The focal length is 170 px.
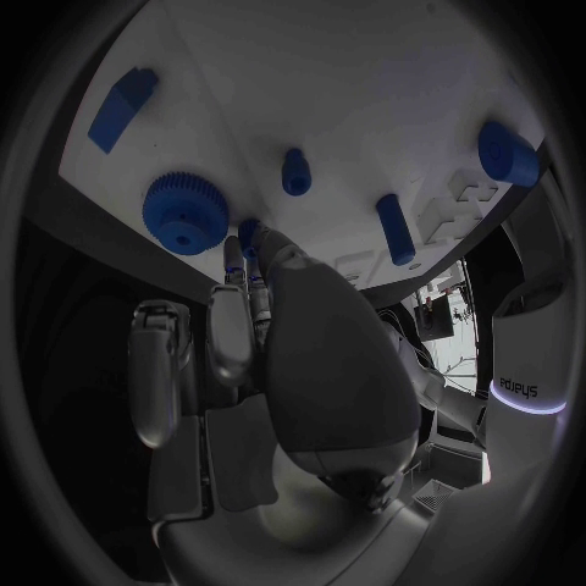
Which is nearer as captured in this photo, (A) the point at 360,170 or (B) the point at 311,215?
(A) the point at 360,170

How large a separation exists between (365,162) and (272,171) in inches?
1.96

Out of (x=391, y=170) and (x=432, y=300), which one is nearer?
(x=391, y=170)

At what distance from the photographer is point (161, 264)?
0.509 feet

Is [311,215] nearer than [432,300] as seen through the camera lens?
Yes

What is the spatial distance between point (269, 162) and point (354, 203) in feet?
0.199

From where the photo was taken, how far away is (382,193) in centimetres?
9.1

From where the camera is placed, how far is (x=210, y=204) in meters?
0.086

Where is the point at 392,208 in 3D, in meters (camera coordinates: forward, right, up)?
(0.090, 0.068, 0.045)

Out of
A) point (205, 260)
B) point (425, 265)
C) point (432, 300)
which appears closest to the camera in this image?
point (205, 260)

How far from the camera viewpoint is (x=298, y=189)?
6.8cm

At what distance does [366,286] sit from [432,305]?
1.653m

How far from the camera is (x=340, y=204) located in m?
0.099

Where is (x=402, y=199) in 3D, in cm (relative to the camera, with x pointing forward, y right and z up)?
(9.5, 8.2, 5.4)

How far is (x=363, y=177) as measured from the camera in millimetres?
80

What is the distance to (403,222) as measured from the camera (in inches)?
3.45

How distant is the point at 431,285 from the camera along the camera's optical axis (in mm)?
1207

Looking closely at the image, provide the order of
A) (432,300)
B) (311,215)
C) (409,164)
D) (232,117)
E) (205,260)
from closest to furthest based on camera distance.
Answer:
(232,117) < (409,164) < (311,215) < (205,260) < (432,300)

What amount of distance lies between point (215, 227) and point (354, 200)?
0.312 ft

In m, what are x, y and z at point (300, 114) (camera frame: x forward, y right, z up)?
(0.051, 0.005, 0.057)

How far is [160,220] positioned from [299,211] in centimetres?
9.3

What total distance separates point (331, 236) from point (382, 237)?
76 millimetres

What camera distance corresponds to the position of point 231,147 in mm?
69
